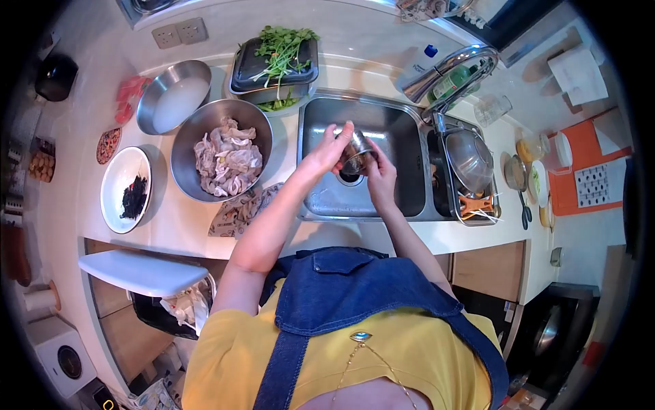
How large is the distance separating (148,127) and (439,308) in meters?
0.716

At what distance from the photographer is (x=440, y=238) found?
0.559m

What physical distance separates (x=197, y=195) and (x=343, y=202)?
50.1 centimetres

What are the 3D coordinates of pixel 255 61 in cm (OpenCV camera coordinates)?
(-15.6, -34.8, 39.7)

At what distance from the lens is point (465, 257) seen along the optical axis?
113.9cm

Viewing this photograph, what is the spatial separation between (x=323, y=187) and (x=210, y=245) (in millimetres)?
435

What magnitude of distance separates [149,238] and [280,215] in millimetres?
426

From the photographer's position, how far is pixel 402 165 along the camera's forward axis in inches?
28.59

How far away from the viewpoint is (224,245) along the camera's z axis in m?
0.462

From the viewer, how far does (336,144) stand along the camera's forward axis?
12.79 inches

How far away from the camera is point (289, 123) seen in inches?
20.69

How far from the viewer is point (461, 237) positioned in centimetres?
55.9

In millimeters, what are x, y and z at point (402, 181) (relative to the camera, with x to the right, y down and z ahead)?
(300, -90, 720)

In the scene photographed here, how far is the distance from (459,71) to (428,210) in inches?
18.23

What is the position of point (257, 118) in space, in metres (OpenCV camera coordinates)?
(-0.154, -0.215, 0.463)

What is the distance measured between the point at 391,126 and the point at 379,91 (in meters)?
0.177

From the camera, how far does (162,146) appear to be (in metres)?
0.463

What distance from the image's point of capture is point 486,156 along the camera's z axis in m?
0.541
